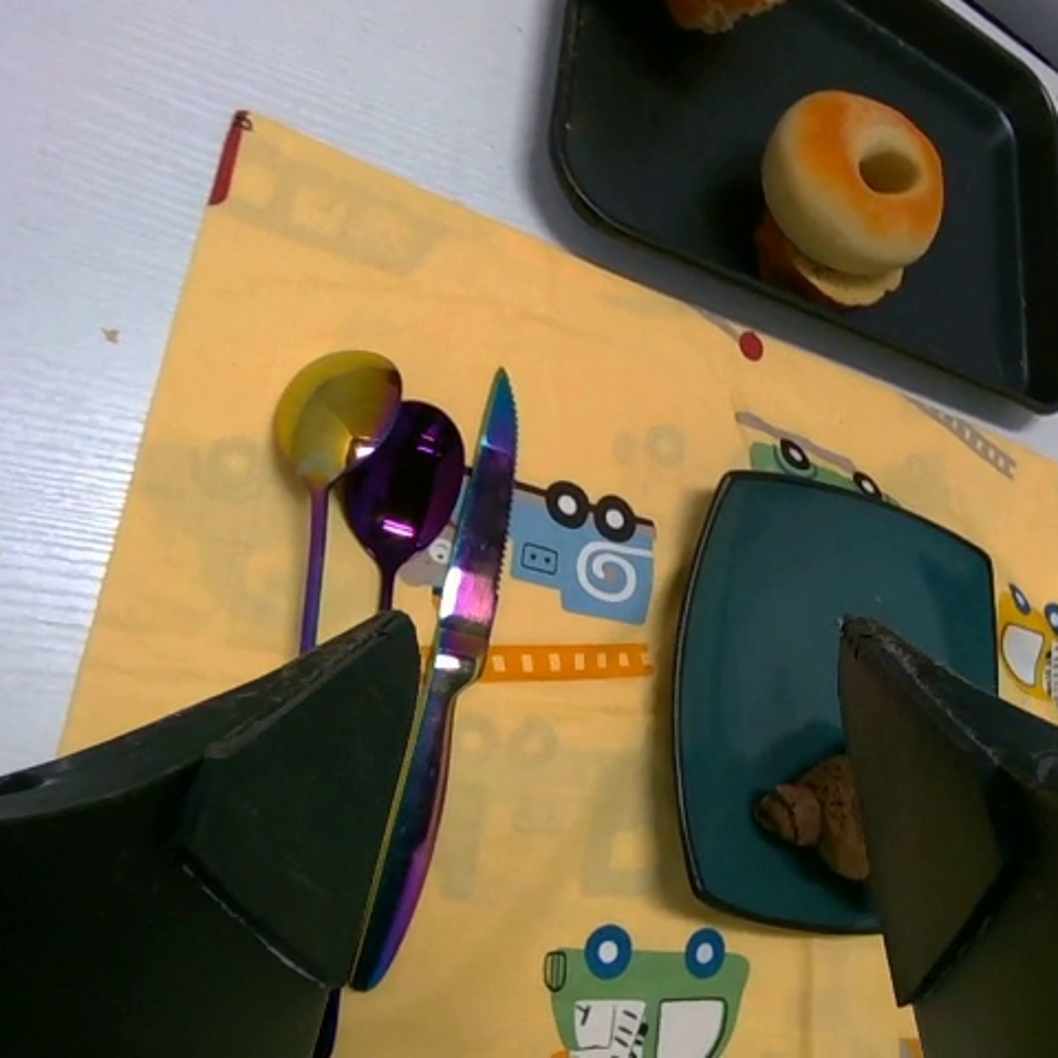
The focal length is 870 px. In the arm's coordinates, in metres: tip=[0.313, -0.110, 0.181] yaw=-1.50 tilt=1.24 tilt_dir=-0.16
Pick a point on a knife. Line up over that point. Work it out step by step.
Knife: at (463, 598)
Spot straight below the gripper: (360, 707)
Offset right in the picture ~ 0.031 m
Offset up in the picture ~ 0.039 m
Picture right, in the arm's axes = (cos(yaw), sin(yaw)) = (cos(-1.50), sin(-1.50)) = (0.071, -0.997)
Picture up, in the arm's axes = (-sin(yaw), cos(yaw)) = (0.997, 0.071)
Move = offset right * picture right + offset up * picture up = 0.031 * (0.071, -0.997) + 0.039 * (0.997, 0.071) = (0.041, -0.028) m
Target = tip + move = (0.313, -0.110) + (0.041, -0.028) = (0.354, -0.138) m
Length of the move = sqrt(0.041**2 + (-0.028)**2) = 0.050 m
Lined up before moving (within 0.02 m)? 0.050 >= 0.02, so no
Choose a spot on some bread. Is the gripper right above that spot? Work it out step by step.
Bread: at (816, 818)
Spot straight below the gripper: (360, 707)
Offset right in the picture ~ 0.170 m
Offset up in the picture ~ -0.036 m
Picture right, in the arm's axes = (cos(yaw), sin(yaw)) = (cos(-1.50), sin(-1.50)) = (0.071, -0.997)
Picture up, in the arm's axes = (-sin(yaw), cos(yaw)) = (0.997, 0.071)
Move = offset right * picture right + offset up * picture up = 0.170 * (0.071, -0.997) + (-0.036) * (0.997, 0.071) = (-0.024, -0.172) m
Target = tip + move = (0.313, -0.110) + (-0.024, -0.172) = (0.289, -0.282) m
Length of the move = sqrt((-0.024)**2 + (-0.172)**2) = 0.174 m
Lined up (within 0.02 m)? 0.174 >= 0.02, so no
